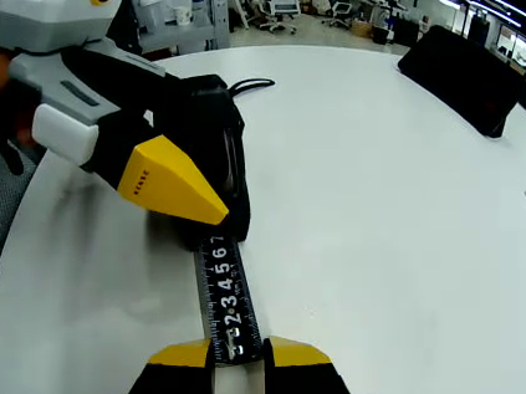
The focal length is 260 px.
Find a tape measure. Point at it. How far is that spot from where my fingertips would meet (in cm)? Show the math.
Where the fingertips would meet: pixel (239, 336), depth: about 12.5 cm
Tape measure: pixel (225, 298), depth: about 12.2 cm
Ahead = object depth - fingertip depth = 12.2 - 12.5 = -0.3 cm
Right of the fingertips: about -0.7 cm
Down from the fingertips: about -2.2 cm
Distance = sqrt(ahead^2 + right^2 + down^2) = sqrt((-0.3)^2 + (-0.7)^2 + (-2.2)^2) = 2.3 cm
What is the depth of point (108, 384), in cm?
10.9
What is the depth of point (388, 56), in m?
0.436
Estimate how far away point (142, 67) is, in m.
0.154
